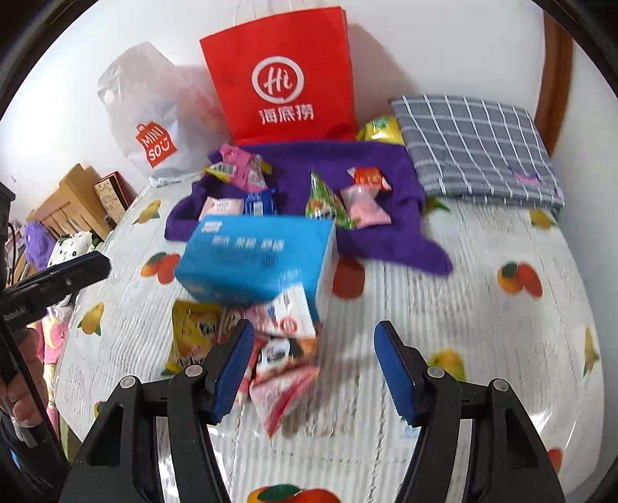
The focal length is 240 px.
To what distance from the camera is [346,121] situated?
1.124ft

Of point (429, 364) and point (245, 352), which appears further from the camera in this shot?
point (429, 364)

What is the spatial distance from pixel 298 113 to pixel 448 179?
25.5cm

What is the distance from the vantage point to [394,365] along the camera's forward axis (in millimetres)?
85

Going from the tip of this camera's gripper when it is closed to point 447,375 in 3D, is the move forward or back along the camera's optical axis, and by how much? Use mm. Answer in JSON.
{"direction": "back", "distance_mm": 61}

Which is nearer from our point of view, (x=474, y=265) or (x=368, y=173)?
(x=474, y=265)

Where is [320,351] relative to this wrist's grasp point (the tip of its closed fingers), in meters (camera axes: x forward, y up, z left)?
(0.081, -0.044, -0.005)

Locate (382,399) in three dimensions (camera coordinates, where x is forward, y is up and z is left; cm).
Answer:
(17.5, -11.6, -5.9)

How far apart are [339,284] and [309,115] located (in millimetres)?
281

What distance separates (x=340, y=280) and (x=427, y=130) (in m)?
0.298

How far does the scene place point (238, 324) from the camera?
0.109 metres

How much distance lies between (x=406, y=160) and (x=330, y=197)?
14.7 cm

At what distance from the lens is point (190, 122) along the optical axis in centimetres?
33.9

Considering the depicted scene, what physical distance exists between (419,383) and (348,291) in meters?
0.174

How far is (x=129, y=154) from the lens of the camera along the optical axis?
38.3cm

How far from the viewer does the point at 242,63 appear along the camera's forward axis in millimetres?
264

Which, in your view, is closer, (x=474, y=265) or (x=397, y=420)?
(x=397, y=420)

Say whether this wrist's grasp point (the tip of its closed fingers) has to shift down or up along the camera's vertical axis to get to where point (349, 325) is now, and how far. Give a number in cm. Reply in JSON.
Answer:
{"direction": "down", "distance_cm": 2.2}

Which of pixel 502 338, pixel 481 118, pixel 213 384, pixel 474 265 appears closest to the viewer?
pixel 213 384

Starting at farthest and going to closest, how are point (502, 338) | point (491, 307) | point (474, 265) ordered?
point (474, 265)
point (491, 307)
point (502, 338)

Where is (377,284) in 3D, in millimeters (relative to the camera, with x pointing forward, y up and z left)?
(243, -21, -66)

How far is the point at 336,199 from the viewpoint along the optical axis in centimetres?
27.8

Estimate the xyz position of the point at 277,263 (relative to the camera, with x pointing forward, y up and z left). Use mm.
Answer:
(200, 0, 30)

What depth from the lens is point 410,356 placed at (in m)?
0.083

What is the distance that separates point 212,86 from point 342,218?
0.431 m

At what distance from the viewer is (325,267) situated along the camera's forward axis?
0.205m

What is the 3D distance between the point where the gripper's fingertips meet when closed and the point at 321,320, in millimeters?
86
